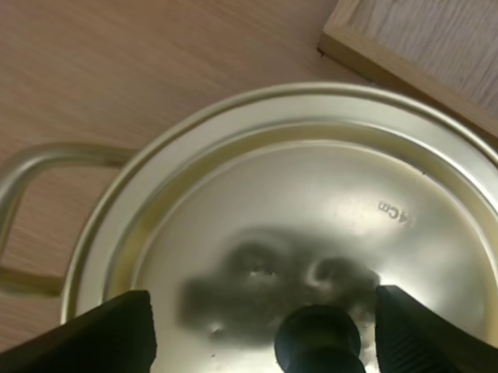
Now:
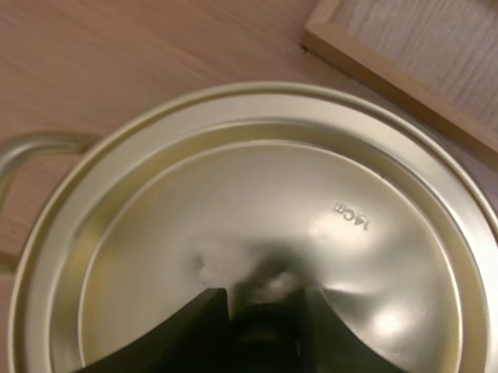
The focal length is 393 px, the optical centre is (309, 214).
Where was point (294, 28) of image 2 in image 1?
[310, 32]
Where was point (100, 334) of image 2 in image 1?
hidden
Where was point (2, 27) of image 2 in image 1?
out of view
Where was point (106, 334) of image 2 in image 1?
hidden
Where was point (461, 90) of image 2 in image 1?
[485, 92]
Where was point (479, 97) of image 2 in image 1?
out of view
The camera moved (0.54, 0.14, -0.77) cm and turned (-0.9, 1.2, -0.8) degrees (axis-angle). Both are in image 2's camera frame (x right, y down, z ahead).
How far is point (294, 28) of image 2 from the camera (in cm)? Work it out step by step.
Same point in image 1: (310, 32)
Lens distortion: small
Without the rotation = (310, 32) rotated by (0.9, -1.2, 0.8) degrees = (304, 24)
Disparity in x = 304 − 294 = 10 px
Pixels from centre = 304 − 309 = -5 px
Depth = (focal length × move right − pixels from centre × move ahead) ÷ disparity = (393 × 0.54 − (-5) × (-0.77)) ÷ 10 = (212.22 − 3.85) ÷ 10 = 208.37 ÷ 10 = 20.8 cm
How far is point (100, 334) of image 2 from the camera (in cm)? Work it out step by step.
Same point in image 1: hidden, so can't triangulate
Depth ≈ 14.3 cm
